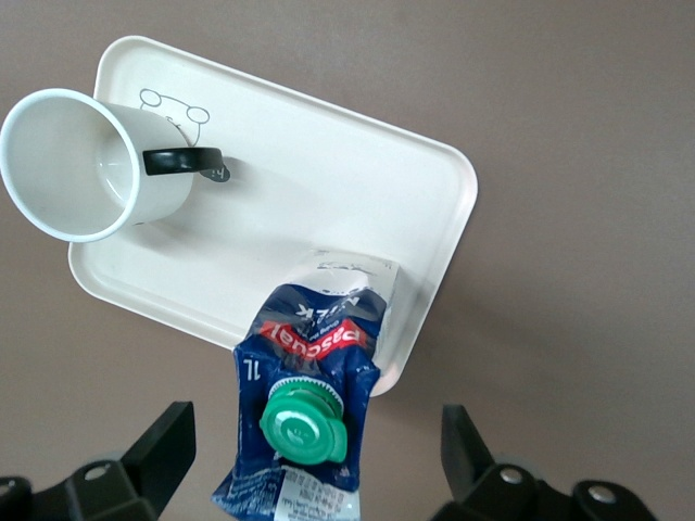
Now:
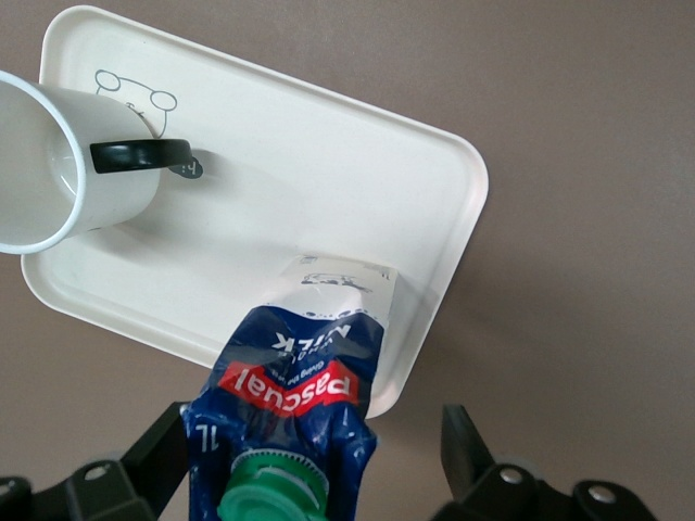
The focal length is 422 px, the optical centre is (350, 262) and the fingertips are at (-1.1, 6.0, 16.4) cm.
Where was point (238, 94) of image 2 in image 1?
[262, 110]
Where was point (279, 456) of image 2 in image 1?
[306, 382]
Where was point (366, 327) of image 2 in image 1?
[372, 299]
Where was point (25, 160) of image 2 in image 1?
[79, 165]
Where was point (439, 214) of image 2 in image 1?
[435, 214]
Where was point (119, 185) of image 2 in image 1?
[162, 185]
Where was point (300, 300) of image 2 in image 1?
[316, 280]
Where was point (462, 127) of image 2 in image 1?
[455, 139]
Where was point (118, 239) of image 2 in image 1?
[153, 234]
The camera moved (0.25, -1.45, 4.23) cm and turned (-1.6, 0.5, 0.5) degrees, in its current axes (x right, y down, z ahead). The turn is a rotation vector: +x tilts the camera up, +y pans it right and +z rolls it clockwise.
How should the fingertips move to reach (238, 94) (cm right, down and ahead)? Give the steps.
Same point in image 1: (262, 110)
Lens distortion: small
Without the rotation = (262, 110) rotated by (1.6, -0.5, -0.5) degrees = (256, 97)
Shift in x = 256 - 238 = 18 px
Pixels from centre = 256 - 350 = -94 px
Depth = (focal length * move right - pixels from centre * move ahead) / shift = (422 * 0.25 - (-94) * 4.23) / 18 = (105.5 - (-397.62)) / 18 = 503.12 / 18 = 28.0 cm
Right of the camera = (x - centre x) * depth / focal length = (238 - 350) * 28.0 / 422 = -7.4 cm
Down from the camera = (y - centre y) * depth / focal length = (94 - 262) * 28.0 / 422 = -11.1 cm
From the fingertips = (right, down, depth) - fingertips = (-7.4, -11.1, 28.0) - (-1.1, 6.0, 16.4) = (-6.3, -17.1, 11.6) cm
Would closing now pinch that exact spot? no
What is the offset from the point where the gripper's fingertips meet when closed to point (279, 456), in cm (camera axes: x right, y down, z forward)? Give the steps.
Same point in image 1: (306, 382)
Lens distortion: small
Without the rotation = (306, 382) rotated by (1.6, -0.5, -0.5) degrees = (304, 370)
Shift in y = 370 - 456 = -86 px
Pixels from centre = 370 - 262 = 108 px
Depth = (focal length * move down - pixels from centre * move ahead) / shift = (422 * (-1.45) - 108 * 4.23) / (-86) = (-611.9 - 456.84) / (-86) = -1068.74 / (-86) = 12.4 cm
Right of the camera = (x - centre x) * depth / focal length = (279 - 350) * 12.4 / 422 = -2.1 cm
Down from the camera = (y - centre y) * depth / focal length = (456 - 262) * 12.4 / 422 = 5.7 cm
From the fingertips = (right, down, depth) - fingertips = (-2.1, 5.7, 12.4) - (-1.1, 6.0, 16.4) = (-1.0, -0.3, -4.0) cm
Would closing now pinch that exact spot? maybe
